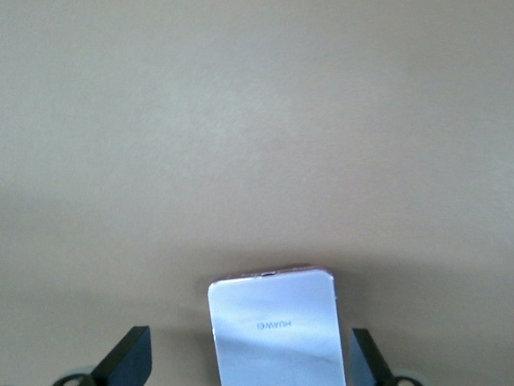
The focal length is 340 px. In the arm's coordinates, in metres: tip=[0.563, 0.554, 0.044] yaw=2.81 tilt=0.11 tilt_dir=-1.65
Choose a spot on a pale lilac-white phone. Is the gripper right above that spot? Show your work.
Pale lilac-white phone: at (278, 353)
Spot straight below the gripper: (256, 324)
Gap right in the picture: about 0.012 m
Gap up in the picture: about -0.017 m
Picture right, in the arm's axes = (cos(yaw), sin(yaw)) = (cos(2.81), sin(2.81)) = (-0.946, 0.326)
Picture up, in the arm's axes = (-sin(yaw), cos(yaw)) = (-0.326, -0.946)
Move = gap right * picture right + gap up * picture up = 0.012 * (-0.946, 0.326) + (-0.017) * (-0.326, -0.946) = (-0.006, 0.020) m
New position = tip + move = (0.563, 0.554) + (-0.006, 0.020) = (0.557, 0.574) m
Length of the move = sqrt((-0.006)^2 + 0.020^2) = 0.021 m
Lined up (within 0.02 m)? 0.021 >= 0.02, so no
